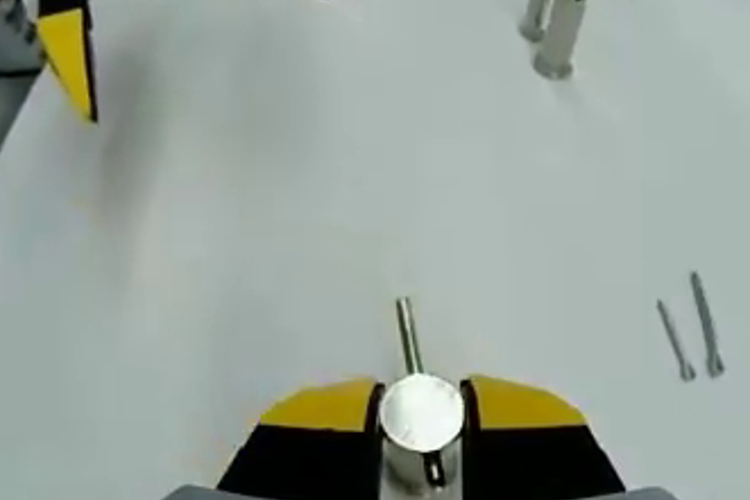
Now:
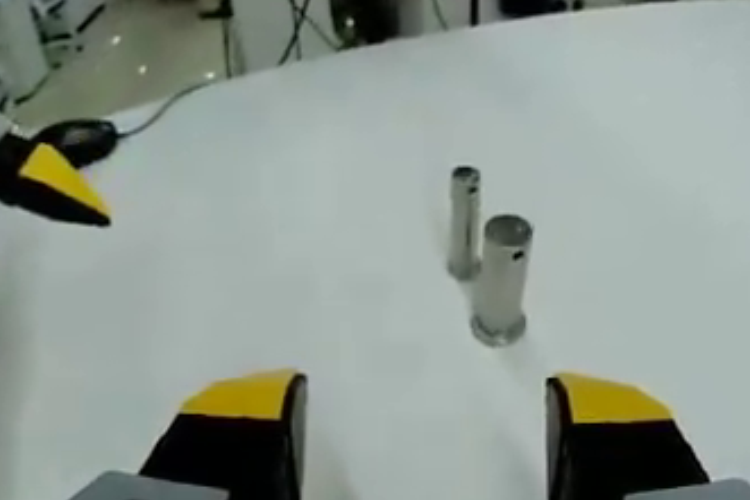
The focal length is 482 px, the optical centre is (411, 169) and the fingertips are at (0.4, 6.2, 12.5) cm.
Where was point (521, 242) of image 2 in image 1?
out of view
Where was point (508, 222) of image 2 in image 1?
out of view
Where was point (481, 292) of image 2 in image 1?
[544, 44]
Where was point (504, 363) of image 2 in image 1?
[554, 94]
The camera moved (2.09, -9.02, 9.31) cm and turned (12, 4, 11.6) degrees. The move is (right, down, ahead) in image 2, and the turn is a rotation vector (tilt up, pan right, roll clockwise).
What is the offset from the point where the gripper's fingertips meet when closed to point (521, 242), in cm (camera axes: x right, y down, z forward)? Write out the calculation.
In image 1: out of view, so can't triangulate
Depth ~ 17.7 cm
Right of the camera = (x - centre x) * depth / focal length = (521 - 411) * 17.7 / 482 = 4.0 cm
Down from the camera = (y - centre y) * depth / focal length = (242 - 169) * 17.7 / 482 = 2.7 cm
Offset = (right, down, depth) - fingertips = (4.0, 2.7, 17.7) - (0.4, 6.2, 12.5) = (3.6, -3.5, 5.2) cm
Would closing now pinch that exact spot? no
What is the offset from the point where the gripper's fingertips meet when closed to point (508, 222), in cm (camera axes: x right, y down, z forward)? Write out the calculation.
In image 1: out of view, so can't triangulate
Depth ~ 18.5 cm
Right of the camera = (x - centre x) * depth / focal length = (508 - 411) * 18.5 / 482 = 3.7 cm
Down from the camera = (y - centre y) * depth / focal length = (222 - 169) * 18.5 / 482 = 2.0 cm
Offset = (right, down, depth) - fingertips = (3.7, 2.0, 18.5) - (0.4, 6.2, 12.5) = (3.3, -4.2, 6.0) cm
Would closing now pinch that exact spot? no
